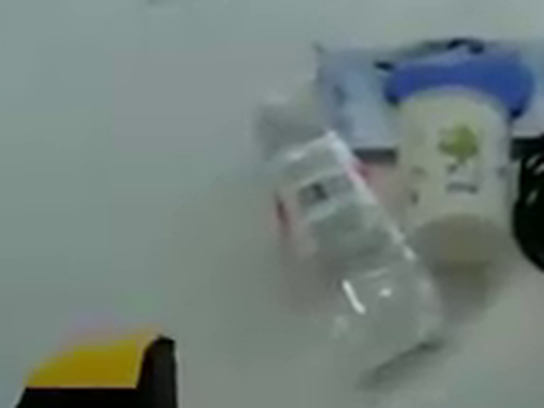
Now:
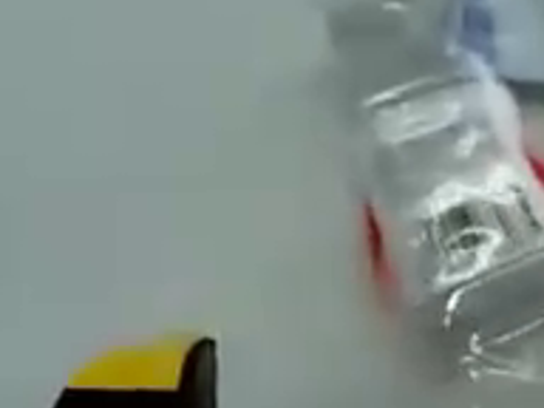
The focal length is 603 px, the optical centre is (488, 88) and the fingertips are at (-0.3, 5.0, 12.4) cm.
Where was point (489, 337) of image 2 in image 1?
[352, 279]
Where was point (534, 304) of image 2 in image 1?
[370, 254]
